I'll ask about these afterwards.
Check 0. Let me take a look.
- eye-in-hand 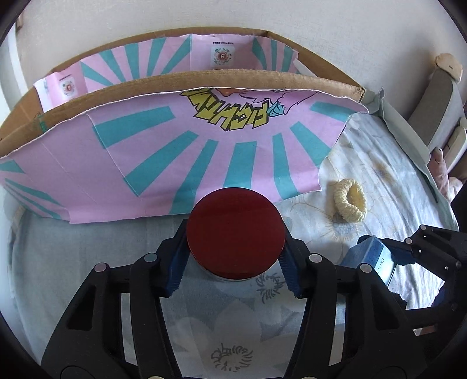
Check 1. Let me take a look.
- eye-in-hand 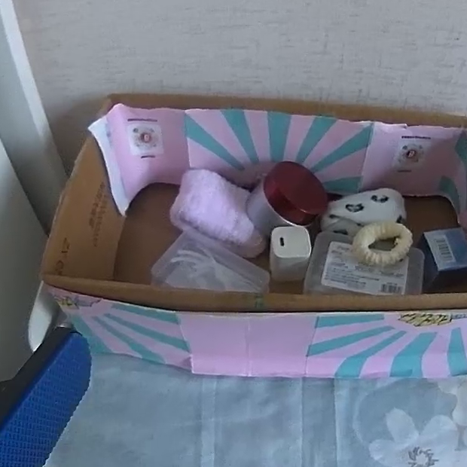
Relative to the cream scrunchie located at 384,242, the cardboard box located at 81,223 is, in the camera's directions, 223 mm left, 15 mm up and 65 mm back.
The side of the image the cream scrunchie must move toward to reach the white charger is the left.
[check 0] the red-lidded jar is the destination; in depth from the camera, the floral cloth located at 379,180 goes closer
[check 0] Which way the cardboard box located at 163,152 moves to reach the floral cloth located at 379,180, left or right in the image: right.
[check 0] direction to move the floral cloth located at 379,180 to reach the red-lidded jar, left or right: left
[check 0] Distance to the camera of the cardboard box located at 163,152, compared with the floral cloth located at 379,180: closer.
